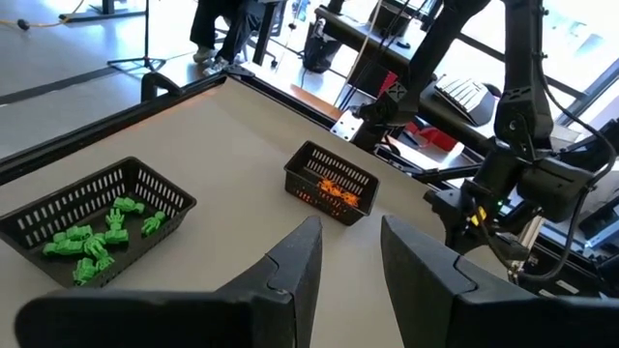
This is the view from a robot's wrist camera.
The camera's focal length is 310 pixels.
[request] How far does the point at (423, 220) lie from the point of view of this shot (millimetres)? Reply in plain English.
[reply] Measured from the camera, the point at (423, 220) is 605 mm away.
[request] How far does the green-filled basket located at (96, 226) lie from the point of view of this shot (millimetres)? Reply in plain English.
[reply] Measured from the camera, the green-filled basket located at (96, 226) is 348 mm away.
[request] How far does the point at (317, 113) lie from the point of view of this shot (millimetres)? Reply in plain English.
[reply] Measured from the camera, the point at (317, 113) is 725 mm away.
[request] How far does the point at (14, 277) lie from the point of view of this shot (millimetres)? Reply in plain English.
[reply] Measured from the camera, the point at (14, 277) is 311 mm away.
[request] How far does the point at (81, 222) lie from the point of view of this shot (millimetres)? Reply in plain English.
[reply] Measured from the camera, the point at (81, 222) is 345 mm away.
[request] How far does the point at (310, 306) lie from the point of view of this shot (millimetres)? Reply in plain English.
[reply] Measured from the camera, the point at (310, 306) is 83 mm away.
